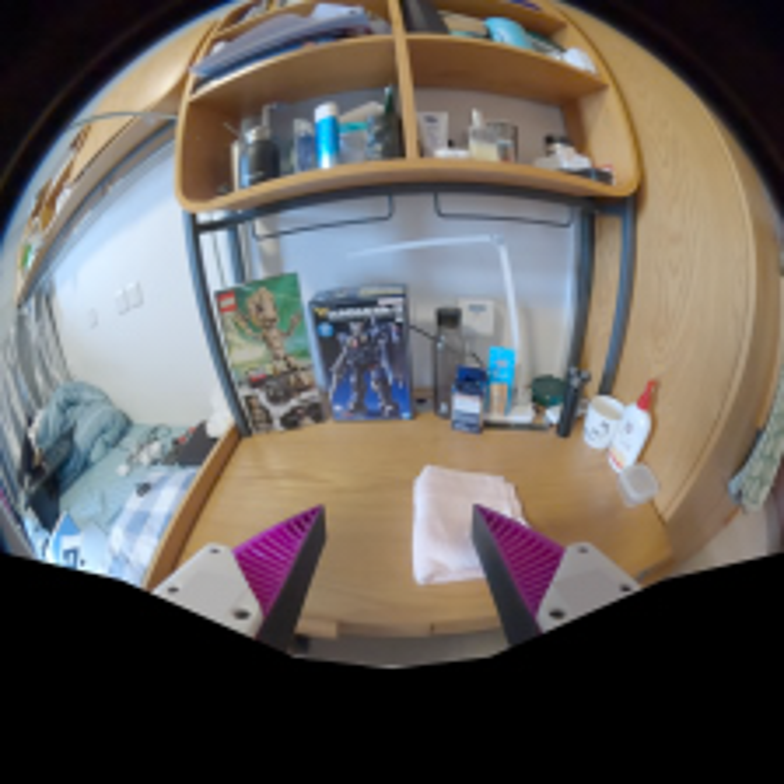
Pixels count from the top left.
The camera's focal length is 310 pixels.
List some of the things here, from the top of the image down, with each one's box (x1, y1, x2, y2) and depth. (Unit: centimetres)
- clear plastic container: [340, 122, 368, 164]; 36.9 cm
- wooden shelf: [200, 158, 626, 210]; 38.3 cm
- white desk lamp: [350, 234, 532, 424]; 68.8 cm
- blue robot model box: [312, 284, 413, 420]; 61.2 cm
- clear water bottle: [434, 308, 466, 420]; 62.1 cm
- white bottle: [609, 382, 654, 472]; 46.0 cm
- white mug: [584, 396, 623, 448]; 53.0 cm
- clear plastic container: [620, 462, 658, 508]; 41.2 cm
- white folded cloth: [413, 466, 522, 584]; 46.8 cm

